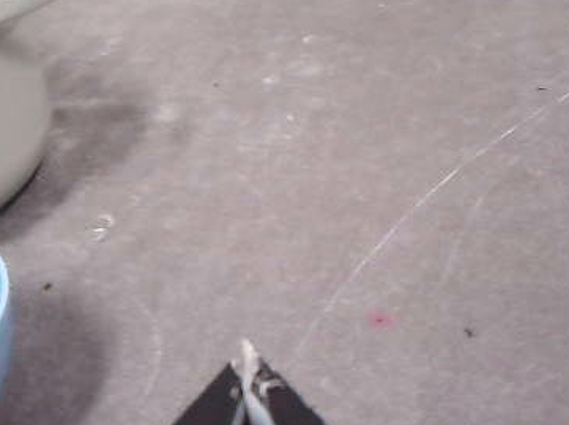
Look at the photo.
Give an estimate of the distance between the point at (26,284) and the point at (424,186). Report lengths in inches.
The distance is about 8.6 inches.

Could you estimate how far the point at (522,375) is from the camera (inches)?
It's about 11.2 inches away.

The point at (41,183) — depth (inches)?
About 16.6 inches.

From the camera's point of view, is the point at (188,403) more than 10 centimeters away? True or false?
True.

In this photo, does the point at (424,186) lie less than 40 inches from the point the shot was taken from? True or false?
True.

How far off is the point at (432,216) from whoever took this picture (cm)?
Depth: 37.8 centimeters.

